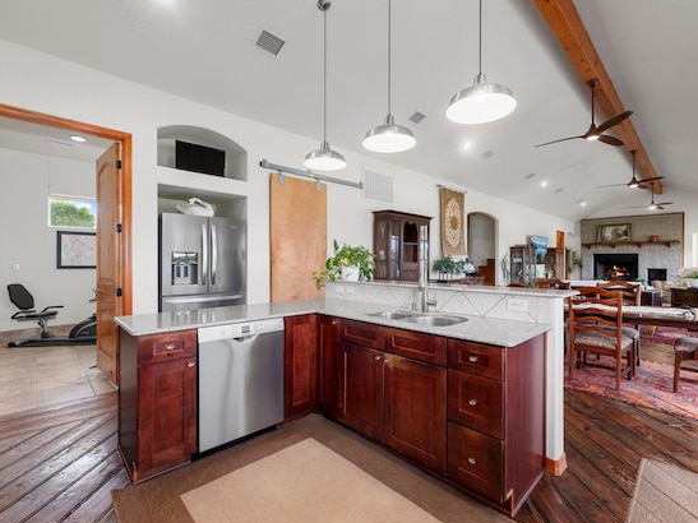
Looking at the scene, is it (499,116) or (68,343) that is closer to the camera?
(499,116)

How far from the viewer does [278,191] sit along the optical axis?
440 cm

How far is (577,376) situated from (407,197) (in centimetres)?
389

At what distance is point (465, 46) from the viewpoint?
132 inches

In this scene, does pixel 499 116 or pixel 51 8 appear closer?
pixel 499 116

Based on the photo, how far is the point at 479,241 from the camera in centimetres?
944

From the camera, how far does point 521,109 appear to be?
470 cm

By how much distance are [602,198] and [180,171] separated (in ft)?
40.8

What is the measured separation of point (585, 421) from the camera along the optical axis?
259 cm

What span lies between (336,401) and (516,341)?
1.49 meters

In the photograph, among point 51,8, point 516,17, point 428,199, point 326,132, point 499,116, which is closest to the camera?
point 499,116

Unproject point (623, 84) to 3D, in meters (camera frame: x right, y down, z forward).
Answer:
(3.78, -2.43, 4.44)

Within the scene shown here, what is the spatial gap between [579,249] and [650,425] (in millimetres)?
12567

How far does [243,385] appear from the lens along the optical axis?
7.67ft

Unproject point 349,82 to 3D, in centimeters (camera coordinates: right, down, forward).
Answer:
(1, -197, 373)

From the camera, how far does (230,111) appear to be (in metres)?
4.04

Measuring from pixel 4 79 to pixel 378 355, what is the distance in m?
3.65

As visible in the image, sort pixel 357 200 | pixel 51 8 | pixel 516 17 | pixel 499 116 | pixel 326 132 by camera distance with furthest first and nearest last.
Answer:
pixel 357 200
pixel 326 132
pixel 516 17
pixel 51 8
pixel 499 116

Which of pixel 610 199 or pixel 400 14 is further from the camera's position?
pixel 610 199

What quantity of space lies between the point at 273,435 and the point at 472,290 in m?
1.80

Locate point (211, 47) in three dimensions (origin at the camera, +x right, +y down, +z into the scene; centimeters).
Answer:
(-122, -192, 310)

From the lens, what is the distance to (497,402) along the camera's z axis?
162cm

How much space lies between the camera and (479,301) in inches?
92.2
